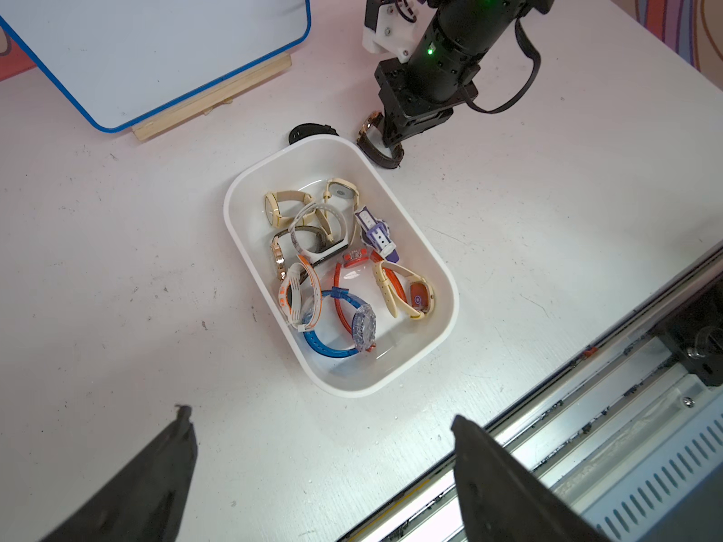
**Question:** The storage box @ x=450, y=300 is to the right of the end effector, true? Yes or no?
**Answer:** Yes.

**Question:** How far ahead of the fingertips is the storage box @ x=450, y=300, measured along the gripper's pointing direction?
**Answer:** Around 18.3 centimeters.

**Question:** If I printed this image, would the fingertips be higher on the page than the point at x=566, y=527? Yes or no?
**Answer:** Yes.

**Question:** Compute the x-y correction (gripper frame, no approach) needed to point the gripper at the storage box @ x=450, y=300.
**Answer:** Right by 12.5 centimeters, down by 7.0 centimeters.

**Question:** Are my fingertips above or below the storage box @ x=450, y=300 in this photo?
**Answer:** Below.

